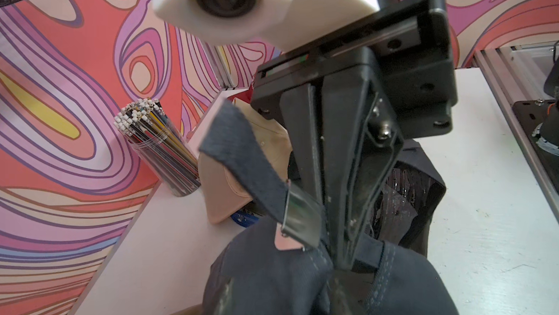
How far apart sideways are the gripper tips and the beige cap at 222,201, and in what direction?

Left 0.11 m.

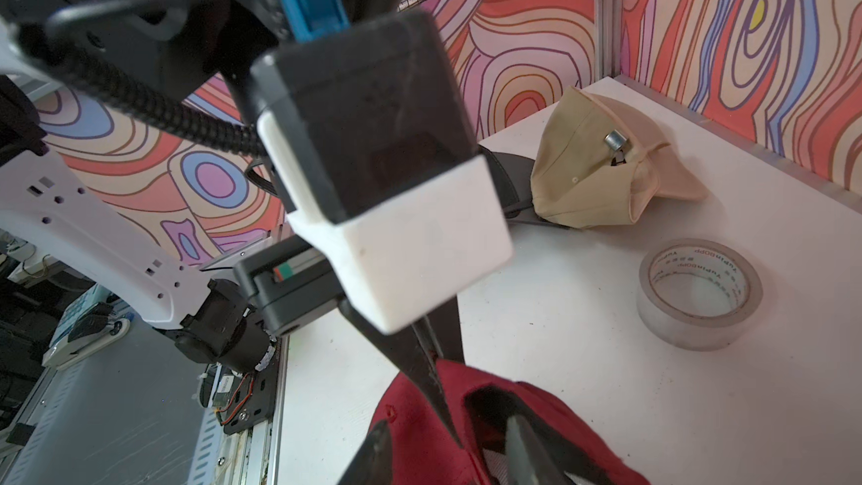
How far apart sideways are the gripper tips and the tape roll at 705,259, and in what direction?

Right 0.27 m.

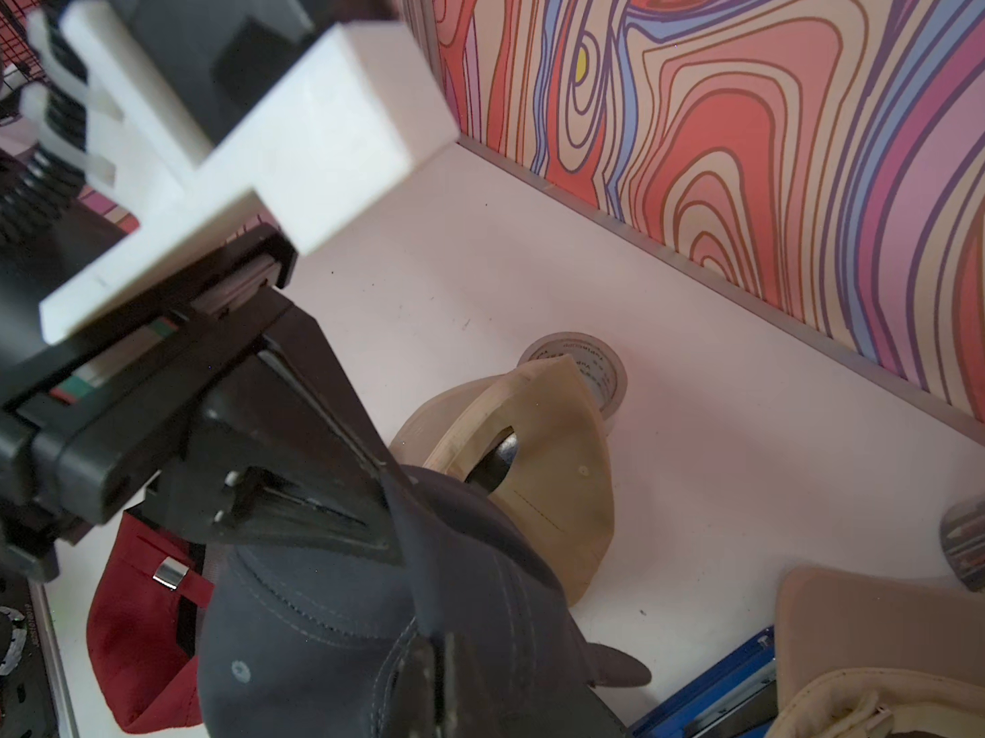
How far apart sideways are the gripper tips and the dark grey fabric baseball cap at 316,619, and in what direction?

Left 0.04 m.

